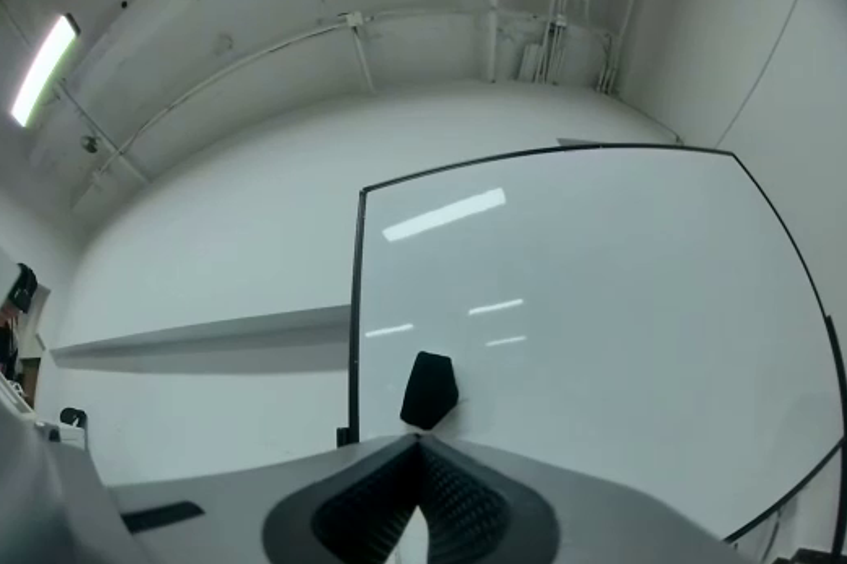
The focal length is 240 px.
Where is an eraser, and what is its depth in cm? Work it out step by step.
Position in the image: (430, 389)
Endpoints: (407, 386), (458, 399)
Span in pixels = √((458 - 407)² + (399 - 386)²) = 53 px
Actual span ≈ 8.0 cm
Depth = focal length · actual span / span in pixels = 240 · 8.0 / 53 = 36.2 cm
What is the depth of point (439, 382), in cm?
36.8
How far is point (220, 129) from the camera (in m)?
1.343
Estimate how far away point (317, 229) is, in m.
0.807
